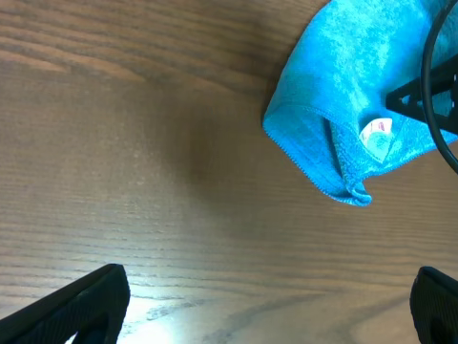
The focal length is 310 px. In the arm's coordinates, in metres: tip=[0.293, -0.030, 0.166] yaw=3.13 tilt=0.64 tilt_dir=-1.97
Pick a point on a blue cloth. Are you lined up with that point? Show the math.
Blue cloth: pixel (354, 60)
Spot straight below the gripper: (210, 238)
Offset right in the image ~ 0.128 m
Offset up in the image ~ 0.166 m
Image right, in the arm's axes = (cos(yaw), sin(yaw)) = (cos(3.13), sin(3.13)) = (-1.000, 0.012)
Image up, in the arm's axes = (-sin(yaw), cos(yaw)) = (-0.012, -1.000)
Move = offset right * image right + offset up * image up = 0.128 * (-1.000, 0.012) + 0.166 * (-0.012, -1.000) = (-0.130, -0.164) m
New position = tip + move = (0.293, -0.030) + (-0.130, -0.164) = (0.163, -0.194) m
Distance to move = sqrt((-0.130)**2 + (-0.164)**2) = 0.209 m
Lined up (within 0.02 m)? 0.209 >= 0.02, so no
